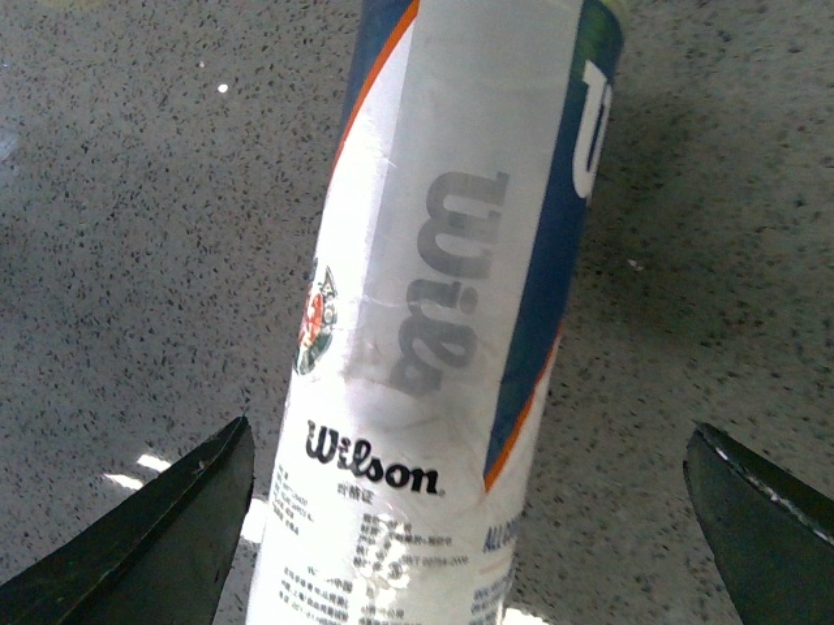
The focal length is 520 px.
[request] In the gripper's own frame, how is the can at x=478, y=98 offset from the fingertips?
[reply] Right: 0.003 m, then up: 0.057 m, then forward: 0.027 m.
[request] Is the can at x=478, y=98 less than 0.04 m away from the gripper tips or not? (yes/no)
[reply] No.
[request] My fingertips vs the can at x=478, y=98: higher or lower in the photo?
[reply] Lower.
